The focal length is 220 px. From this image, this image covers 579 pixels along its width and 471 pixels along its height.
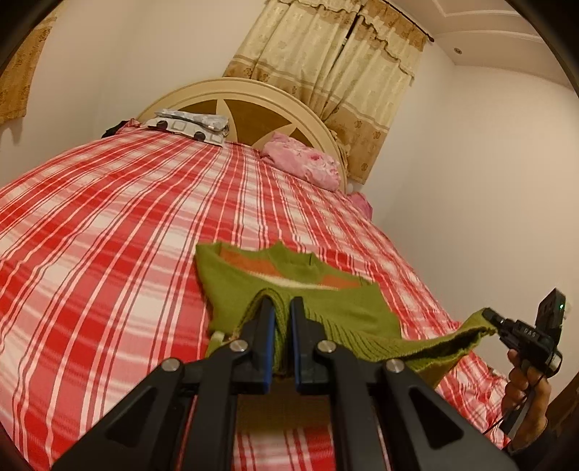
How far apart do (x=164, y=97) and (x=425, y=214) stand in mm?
2409

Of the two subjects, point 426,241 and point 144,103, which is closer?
point 144,103

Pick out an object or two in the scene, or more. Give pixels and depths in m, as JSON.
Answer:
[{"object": "green sweater", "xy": [253, 282], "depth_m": 0.355}, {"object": "plaid bed", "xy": [108, 224], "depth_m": 0.325}]

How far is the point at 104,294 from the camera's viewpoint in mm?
225

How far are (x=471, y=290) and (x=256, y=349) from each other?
1.72 metres

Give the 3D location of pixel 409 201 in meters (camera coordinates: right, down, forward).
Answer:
(1.246, -0.459, 1.899)

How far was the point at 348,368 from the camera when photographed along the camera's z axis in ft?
0.21

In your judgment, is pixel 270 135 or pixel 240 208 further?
pixel 270 135

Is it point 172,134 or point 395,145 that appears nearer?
point 172,134

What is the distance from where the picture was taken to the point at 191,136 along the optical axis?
46.14 inches

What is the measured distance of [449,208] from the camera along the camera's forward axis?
1436 mm

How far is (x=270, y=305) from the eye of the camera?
110 mm

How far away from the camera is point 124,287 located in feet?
0.83

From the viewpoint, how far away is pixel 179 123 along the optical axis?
1134 mm

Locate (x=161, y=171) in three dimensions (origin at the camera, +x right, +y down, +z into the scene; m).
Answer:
(-0.397, -0.247, 0.613)

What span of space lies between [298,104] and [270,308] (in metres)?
1.77

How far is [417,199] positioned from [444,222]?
0.41m

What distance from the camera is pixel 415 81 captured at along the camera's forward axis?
1.41 m
